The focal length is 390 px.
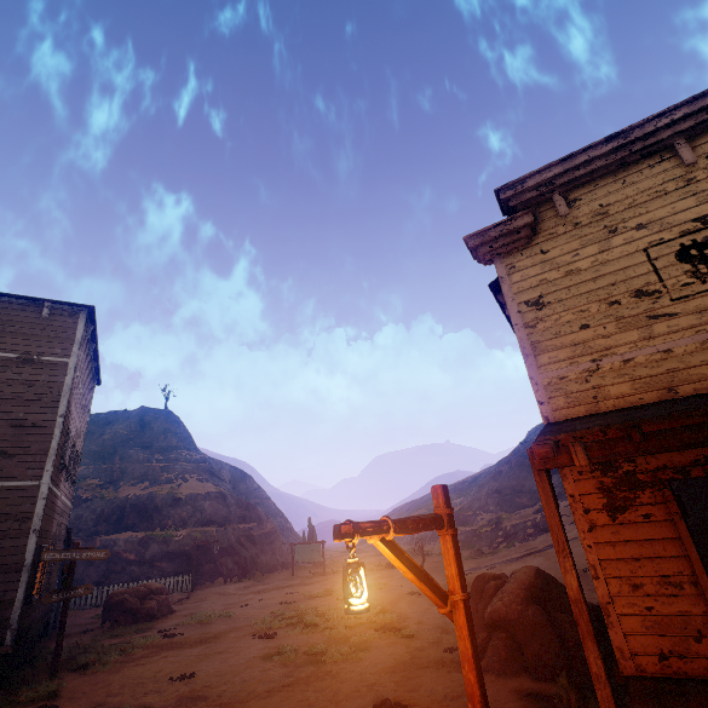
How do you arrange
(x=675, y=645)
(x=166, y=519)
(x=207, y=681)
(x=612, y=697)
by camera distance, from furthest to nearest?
1. (x=166, y=519)
2. (x=207, y=681)
3. (x=675, y=645)
4. (x=612, y=697)

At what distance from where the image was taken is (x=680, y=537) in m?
5.25

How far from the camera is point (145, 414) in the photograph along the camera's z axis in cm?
5513

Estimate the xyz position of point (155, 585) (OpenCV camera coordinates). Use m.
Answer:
(-9.58, 11.11, 18.80)

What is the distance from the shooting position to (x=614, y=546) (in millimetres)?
5570

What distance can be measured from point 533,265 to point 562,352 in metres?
1.80

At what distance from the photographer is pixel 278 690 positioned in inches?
337

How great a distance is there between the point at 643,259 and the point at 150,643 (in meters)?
17.3

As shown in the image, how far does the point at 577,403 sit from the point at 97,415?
63267mm

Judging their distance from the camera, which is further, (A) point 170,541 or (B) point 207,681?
(A) point 170,541

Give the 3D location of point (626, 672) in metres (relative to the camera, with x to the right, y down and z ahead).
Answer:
(3.48, 4.06, 5.13)

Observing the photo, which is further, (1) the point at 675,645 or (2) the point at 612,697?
(1) the point at 675,645

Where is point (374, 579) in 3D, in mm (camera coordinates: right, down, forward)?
(1191, 13287, 23327)

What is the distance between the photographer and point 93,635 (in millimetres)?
15215

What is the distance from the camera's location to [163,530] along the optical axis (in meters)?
30.7

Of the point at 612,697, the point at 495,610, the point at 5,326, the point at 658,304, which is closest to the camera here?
the point at 612,697

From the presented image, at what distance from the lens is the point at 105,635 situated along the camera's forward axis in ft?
48.2

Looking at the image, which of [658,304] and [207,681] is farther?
[207,681]

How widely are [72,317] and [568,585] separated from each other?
16.1 meters

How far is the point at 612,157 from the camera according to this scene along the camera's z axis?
6951 millimetres

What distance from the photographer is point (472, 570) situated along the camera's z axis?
21.8 metres

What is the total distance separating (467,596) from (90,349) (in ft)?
57.6

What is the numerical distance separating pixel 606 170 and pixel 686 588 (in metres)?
6.64
